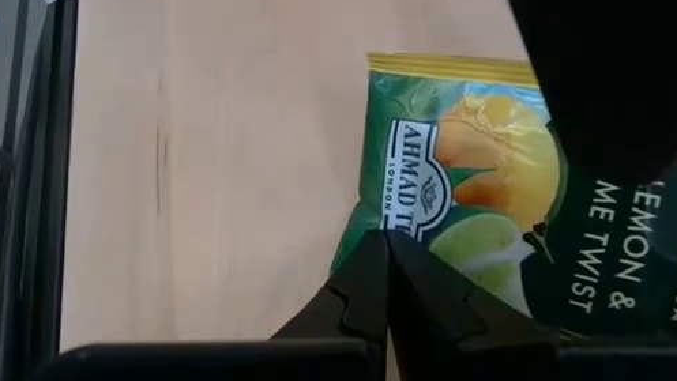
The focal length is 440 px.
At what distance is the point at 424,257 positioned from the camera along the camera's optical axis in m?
0.09

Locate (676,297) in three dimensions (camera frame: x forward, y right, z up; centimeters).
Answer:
(8.2, 6.4, -2.0)

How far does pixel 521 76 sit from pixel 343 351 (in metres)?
0.08

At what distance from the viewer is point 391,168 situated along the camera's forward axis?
0.10 m

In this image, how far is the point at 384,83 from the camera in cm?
10.0

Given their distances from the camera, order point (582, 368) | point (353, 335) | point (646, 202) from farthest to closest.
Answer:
1. point (646, 202)
2. point (353, 335)
3. point (582, 368)

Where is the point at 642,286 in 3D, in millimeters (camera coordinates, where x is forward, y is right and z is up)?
(83, 58, -18)

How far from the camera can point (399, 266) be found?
8.7 centimetres

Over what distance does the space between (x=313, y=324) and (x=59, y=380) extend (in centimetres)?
3.3

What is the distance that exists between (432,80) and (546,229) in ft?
0.13

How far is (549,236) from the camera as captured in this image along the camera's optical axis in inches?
3.44

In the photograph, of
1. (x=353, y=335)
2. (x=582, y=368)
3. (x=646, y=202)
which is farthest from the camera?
(x=646, y=202)

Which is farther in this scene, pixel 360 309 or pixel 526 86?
pixel 526 86

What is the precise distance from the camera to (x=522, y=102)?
0.295 ft

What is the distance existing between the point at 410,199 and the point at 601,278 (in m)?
0.04

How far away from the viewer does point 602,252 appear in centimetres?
8.5

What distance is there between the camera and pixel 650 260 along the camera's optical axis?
83 millimetres

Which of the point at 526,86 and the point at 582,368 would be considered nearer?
the point at 582,368

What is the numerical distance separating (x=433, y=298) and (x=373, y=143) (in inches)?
1.63

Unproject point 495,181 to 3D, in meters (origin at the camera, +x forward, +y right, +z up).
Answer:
(0.091, 0.033, 0.002)

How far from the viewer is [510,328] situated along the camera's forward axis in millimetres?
61
